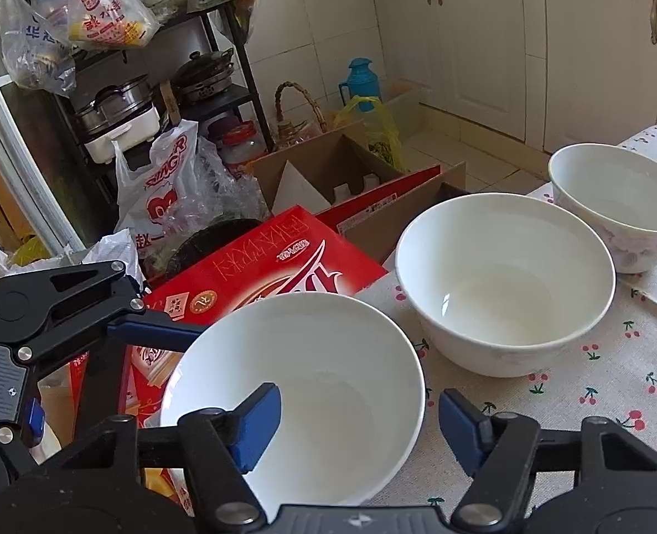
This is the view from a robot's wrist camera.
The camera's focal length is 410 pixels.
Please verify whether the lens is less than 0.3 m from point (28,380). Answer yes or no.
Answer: Yes.
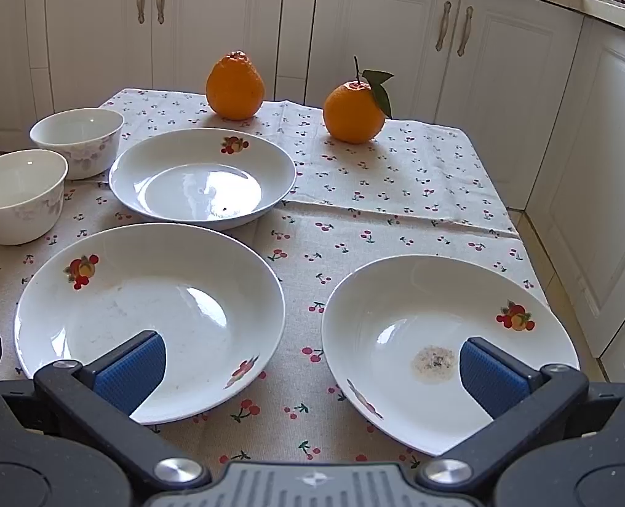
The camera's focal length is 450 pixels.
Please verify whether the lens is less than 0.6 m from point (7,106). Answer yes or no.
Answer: No.
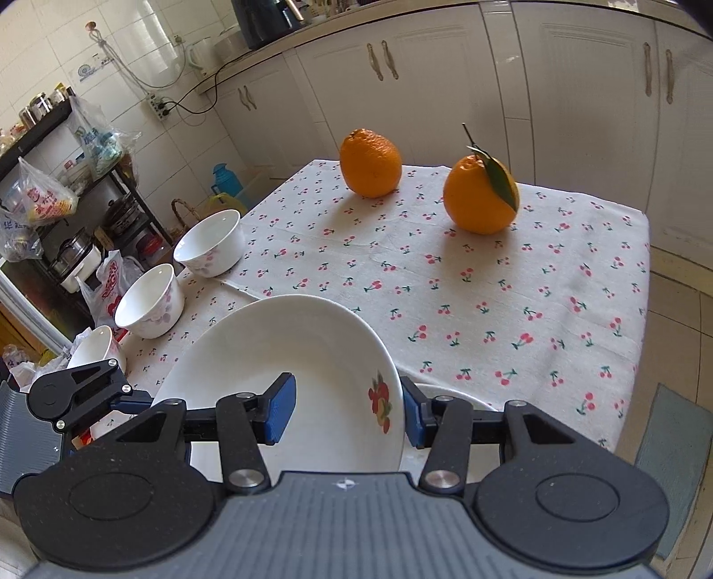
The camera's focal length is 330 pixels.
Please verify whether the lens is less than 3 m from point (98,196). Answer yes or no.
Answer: Yes.
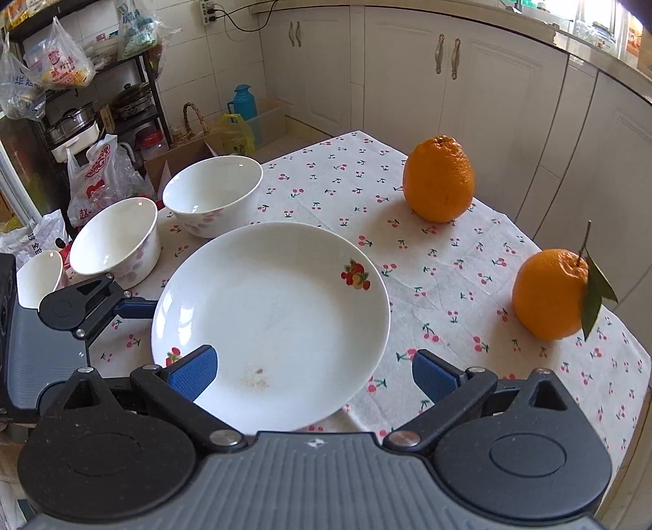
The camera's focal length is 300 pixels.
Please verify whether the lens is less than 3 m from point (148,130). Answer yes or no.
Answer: Yes.
